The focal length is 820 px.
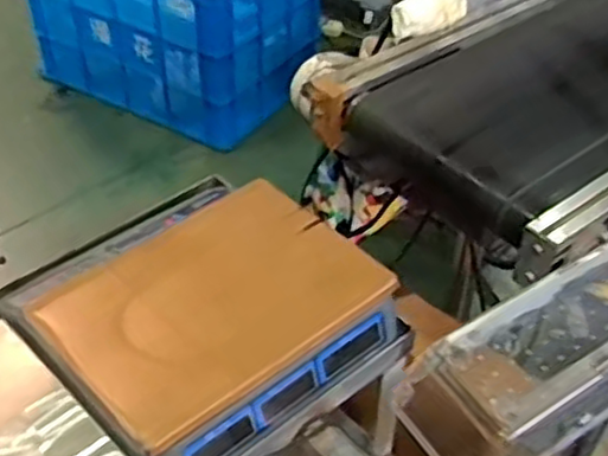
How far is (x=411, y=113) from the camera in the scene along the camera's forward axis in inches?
42.19

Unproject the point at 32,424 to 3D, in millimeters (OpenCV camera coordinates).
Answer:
(-243, 177, 721)

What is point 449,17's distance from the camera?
1.049m

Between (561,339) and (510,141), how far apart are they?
660 millimetres

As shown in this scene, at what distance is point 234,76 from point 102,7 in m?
0.448

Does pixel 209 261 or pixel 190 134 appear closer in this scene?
pixel 209 261

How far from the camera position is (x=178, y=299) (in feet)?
2.617

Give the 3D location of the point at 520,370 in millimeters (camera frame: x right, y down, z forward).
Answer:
(105, 69, 394)

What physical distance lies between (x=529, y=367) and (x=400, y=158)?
64.7 centimetres

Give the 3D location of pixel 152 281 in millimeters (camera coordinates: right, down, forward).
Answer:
(-152, 54, 813)

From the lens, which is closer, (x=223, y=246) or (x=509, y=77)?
(x=223, y=246)

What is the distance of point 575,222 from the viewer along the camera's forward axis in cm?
86.1

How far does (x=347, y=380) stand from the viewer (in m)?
0.853

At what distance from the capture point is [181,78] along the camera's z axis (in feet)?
8.068

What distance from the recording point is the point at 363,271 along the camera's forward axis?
85.7 centimetres

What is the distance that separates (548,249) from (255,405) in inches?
13.45

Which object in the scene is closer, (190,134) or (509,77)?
(509,77)

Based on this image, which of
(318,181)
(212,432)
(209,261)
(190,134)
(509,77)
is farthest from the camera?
(190,134)

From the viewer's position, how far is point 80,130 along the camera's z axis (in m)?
2.589

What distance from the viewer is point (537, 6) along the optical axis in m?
1.323

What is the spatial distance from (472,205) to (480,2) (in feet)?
1.594

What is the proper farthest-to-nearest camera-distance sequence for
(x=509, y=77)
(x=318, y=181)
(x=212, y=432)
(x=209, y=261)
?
(x=318, y=181) → (x=509, y=77) → (x=209, y=261) → (x=212, y=432)

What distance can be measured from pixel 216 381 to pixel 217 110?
176.4 cm
